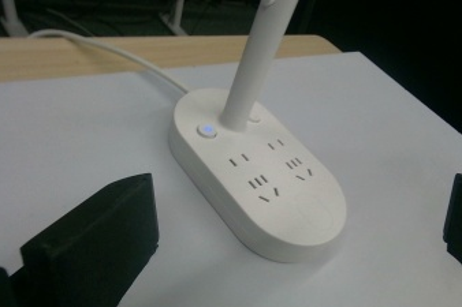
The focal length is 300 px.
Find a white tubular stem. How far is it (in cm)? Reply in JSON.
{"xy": [274, 14], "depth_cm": 18.6}
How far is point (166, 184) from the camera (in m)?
0.231
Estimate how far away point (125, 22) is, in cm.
156.4
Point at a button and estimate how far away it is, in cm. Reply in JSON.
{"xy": [205, 128], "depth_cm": 24.0}
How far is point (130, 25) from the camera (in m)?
1.564
